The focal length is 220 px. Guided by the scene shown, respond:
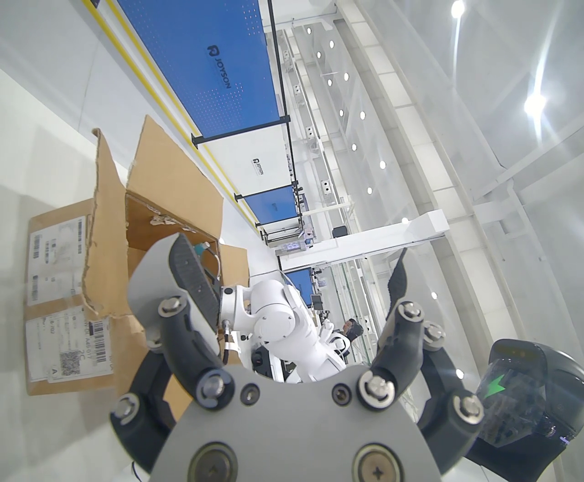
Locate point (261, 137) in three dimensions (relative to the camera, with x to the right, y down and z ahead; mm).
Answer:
(-446, -1260, 2622)

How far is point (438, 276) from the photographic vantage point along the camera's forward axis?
5223 millimetres

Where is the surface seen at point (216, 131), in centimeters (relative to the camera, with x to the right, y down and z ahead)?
(-94.3, -126.1, 246.3)

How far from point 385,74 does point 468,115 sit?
247.3cm

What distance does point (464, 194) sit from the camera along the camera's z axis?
14.871 feet

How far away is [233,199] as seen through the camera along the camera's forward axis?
12.076 ft

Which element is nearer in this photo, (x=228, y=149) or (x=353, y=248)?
(x=228, y=149)

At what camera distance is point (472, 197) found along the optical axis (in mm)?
4498

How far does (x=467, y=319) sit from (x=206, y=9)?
6.570 m

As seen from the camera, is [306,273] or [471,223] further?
[306,273]

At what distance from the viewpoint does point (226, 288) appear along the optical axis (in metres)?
0.372

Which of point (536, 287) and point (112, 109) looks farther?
point (536, 287)

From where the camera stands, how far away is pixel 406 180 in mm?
5556

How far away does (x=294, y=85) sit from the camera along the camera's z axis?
22.591ft

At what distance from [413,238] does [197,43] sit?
207.14 inches

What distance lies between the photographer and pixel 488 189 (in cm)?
415.5

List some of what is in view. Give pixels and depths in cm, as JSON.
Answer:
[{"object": "green lightning sign", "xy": [494, 388], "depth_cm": 40.0}, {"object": "cardboard box", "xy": [172, 192], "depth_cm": 36.6}]

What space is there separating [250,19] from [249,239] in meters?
3.213
